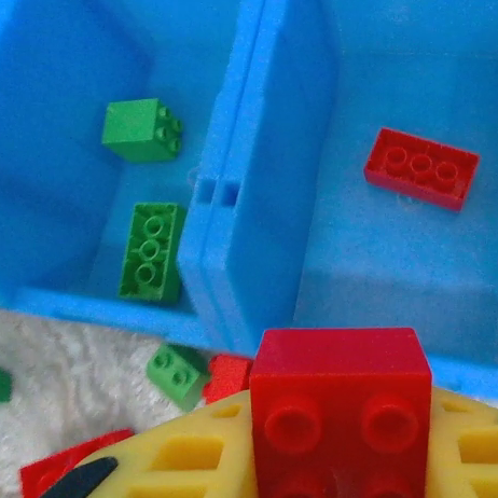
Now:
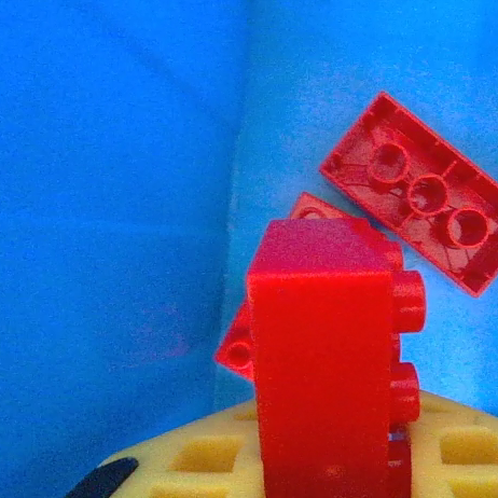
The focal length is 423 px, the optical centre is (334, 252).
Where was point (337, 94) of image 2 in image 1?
[376, 121]
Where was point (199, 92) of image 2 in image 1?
[313, 105]
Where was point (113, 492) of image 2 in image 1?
on the gripper
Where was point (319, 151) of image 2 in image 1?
[366, 148]
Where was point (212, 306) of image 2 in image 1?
[305, 220]
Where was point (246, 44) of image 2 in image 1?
[331, 97]
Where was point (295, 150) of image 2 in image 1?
[353, 148]
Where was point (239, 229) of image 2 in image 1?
[321, 187]
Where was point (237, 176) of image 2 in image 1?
[322, 161]
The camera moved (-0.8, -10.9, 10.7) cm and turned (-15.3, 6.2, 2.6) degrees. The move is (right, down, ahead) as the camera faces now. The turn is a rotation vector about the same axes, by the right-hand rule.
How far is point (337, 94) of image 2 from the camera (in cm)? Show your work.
Match in image 1: (376, 121)
Lens distortion: small
With the camera's turn undone = (376, 121) rotated by (15.3, -6.2, -2.6) degrees = (323, -18)
Disparity in y = -18 − 94 = -112 px
Pixels from centre = -18 − 252 = -270 px
Depth = (focal length × move down − pixels from centre × move ahead) ÷ disparity = (423 × (-10.9) − (-270) × 10.7) ÷ (-112) = (-4610.7 − (-2889)) ÷ (-112) = -1721.7 ÷ (-112) = 15.4 cm
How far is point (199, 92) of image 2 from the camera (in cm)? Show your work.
Match in image 1: (313, 105)
Lens distortion: small
With the camera's turn undone = (313, 105) rotated by (15.3, -6.2, -2.6) degrees = (249, -39)
Disparity in y = -39 − 92 = -131 px
Pixels from centre = -39 − 252 = -291 px
Depth = (focal length × move down − pixels from centre × move ahead) ÷ disparity = (423 × (-10.9) − (-291) × 10.7) ÷ (-131) = (-4610.7 − (-3113.7)) ÷ (-131) = -1497 ÷ (-131) = 11.4 cm
